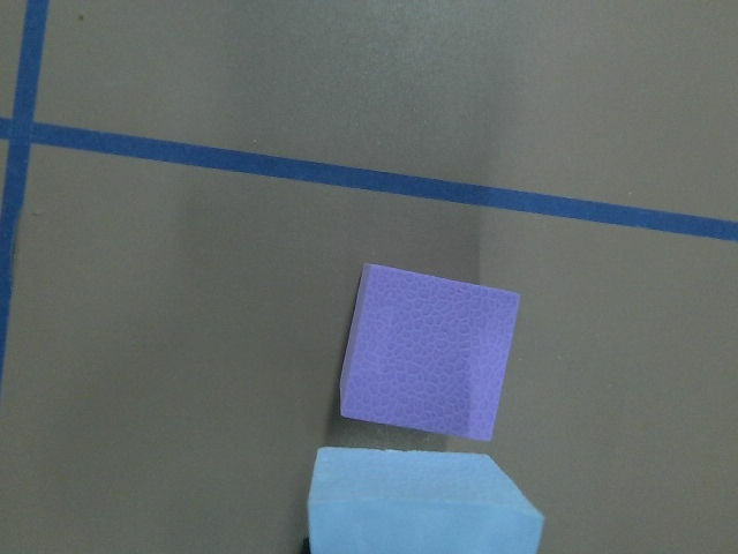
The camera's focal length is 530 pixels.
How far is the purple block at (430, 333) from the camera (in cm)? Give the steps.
Real size ≈ 5.9 cm
Edges: (412, 427), (442, 278)
Size in the image = √((442 - 412)² + (427 - 278)²) = 152 px
Depth = focal length · real size / size in the image = 530 · 5.9 / 152 = 20.6 cm
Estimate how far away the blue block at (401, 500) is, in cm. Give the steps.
Real size ≈ 5.8 cm
Edges: (308, 500), (527, 500)
Size in the image = 527 - 308 = 219 px
Depth = focal length · real size / size in the image = 530 · 5.8 / 219 = 14.0 cm
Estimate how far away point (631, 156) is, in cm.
27.1
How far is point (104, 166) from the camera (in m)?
0.25
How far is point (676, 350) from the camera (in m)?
0.28
